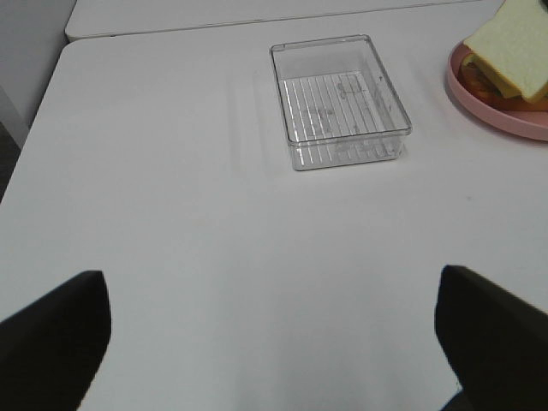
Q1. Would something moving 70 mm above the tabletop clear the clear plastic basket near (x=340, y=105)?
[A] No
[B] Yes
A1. [B] Yes

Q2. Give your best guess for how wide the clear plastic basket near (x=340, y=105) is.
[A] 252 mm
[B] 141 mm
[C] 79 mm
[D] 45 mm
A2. [B] 141 mm

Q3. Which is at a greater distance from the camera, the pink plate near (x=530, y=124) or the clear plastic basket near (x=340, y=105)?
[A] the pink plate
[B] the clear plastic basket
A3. [B] the clear plastic basket

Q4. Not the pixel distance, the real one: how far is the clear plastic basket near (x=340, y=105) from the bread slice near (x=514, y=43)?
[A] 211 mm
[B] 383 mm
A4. [A] 211 mm

